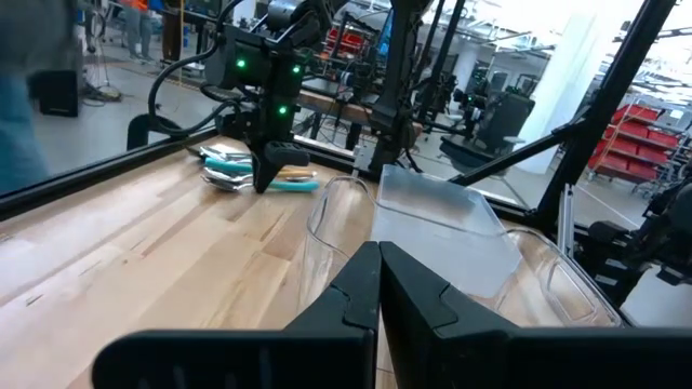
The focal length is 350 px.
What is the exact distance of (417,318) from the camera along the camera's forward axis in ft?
0.216

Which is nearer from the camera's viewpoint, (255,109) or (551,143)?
(255,109)

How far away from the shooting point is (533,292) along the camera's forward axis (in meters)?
0.492

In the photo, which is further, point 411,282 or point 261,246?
point 261,246

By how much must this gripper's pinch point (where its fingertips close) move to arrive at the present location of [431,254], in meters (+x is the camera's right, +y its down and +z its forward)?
(0.095, 0.053, 0.331)

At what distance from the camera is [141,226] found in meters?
0.394

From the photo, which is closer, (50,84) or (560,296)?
(560,296)

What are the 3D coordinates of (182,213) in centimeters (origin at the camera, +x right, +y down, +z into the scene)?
(-21.2, 2.1, 44.5)

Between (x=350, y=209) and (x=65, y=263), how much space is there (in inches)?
15.21

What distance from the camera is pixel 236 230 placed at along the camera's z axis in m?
0.440

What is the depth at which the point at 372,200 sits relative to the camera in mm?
637

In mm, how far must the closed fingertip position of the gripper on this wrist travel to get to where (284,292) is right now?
269

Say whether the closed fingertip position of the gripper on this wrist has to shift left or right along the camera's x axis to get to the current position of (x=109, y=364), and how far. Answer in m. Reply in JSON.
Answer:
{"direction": "left", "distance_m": 0.035}

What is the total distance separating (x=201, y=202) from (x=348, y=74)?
158.5 centimetres

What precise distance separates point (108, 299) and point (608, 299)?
2.103ft

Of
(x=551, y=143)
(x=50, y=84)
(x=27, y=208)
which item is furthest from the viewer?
(x=50, y=84)

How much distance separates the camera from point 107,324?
0.266 metres

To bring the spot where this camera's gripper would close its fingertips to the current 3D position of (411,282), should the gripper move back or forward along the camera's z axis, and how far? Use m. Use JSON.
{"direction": "back", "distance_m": 0.033}

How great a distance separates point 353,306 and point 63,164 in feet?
9.499

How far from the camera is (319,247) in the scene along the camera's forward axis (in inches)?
17.02

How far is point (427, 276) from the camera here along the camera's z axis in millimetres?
80

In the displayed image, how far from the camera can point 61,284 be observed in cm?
28.8

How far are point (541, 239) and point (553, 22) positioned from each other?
4.971m

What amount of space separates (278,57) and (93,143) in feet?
9.571

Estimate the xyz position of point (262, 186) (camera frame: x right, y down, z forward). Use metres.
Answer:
(-0.134, -0.017, 0.548)

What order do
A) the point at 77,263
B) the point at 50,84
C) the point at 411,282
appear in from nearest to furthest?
the point at 411,282 → the point at 77,263 → the point at 50,84

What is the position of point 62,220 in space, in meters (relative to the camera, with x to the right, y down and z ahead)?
(-0.301, 0.025, 0.364)
